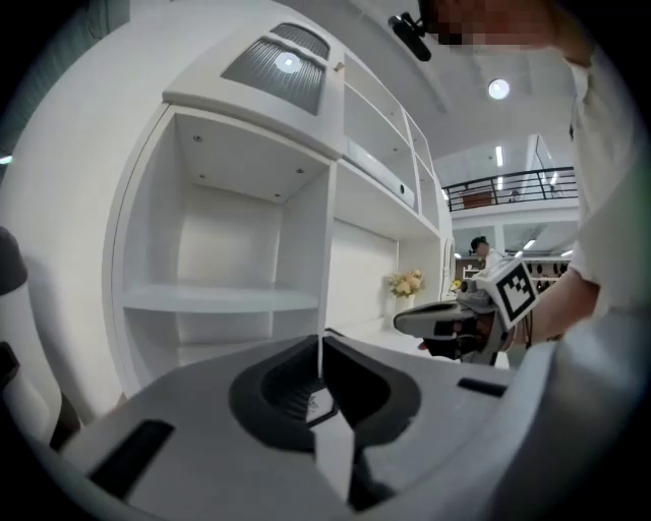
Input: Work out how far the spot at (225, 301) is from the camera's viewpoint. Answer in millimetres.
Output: About 157 millimetres.
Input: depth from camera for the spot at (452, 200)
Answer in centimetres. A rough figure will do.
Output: Looks like 365 centimetres.
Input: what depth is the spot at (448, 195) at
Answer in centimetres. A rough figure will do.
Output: 373 centimetres or so.
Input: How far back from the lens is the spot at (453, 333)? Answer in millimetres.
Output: Estimated at 141 millimetres.
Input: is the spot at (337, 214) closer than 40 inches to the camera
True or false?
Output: True
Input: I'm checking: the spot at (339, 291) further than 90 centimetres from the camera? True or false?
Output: False
